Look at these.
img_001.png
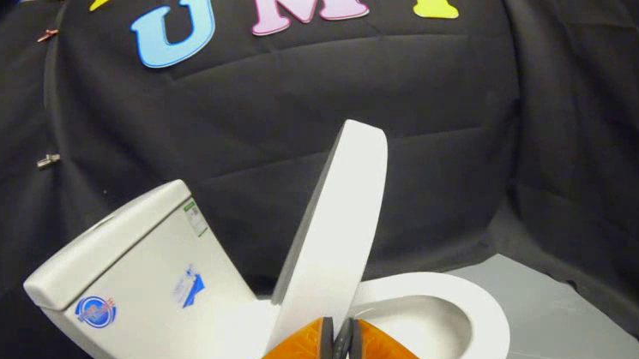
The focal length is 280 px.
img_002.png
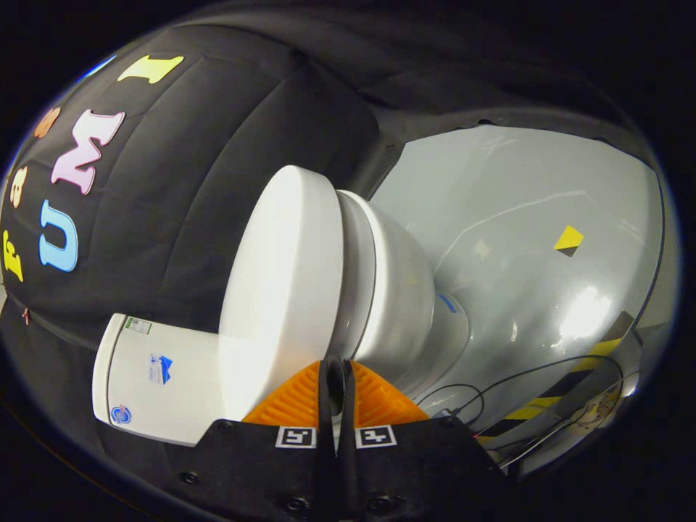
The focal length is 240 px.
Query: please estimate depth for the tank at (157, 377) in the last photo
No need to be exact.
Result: I'd say 28 cm.
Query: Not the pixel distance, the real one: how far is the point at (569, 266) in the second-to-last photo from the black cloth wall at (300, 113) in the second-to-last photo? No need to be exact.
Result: That's roughly 106 cm.
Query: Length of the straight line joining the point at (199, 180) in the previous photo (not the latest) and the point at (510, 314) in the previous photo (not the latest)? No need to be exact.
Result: The distance is about 103 cm.
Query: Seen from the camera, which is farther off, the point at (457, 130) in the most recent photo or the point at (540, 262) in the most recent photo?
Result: That would be the point at (457, 130) in the most recent photo.
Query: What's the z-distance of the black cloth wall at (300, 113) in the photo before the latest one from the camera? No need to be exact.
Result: 77 cm or so.
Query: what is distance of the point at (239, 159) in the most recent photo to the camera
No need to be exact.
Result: 62 cm or so.
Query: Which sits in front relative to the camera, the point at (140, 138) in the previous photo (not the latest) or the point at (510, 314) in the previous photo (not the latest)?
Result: The point at (510, 314) in the previous photo (not the latest) is the nearer one.
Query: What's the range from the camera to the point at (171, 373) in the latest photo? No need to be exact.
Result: 30 cm from the camera.
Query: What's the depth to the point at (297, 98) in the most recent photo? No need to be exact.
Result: I'd estimate 60 cm.
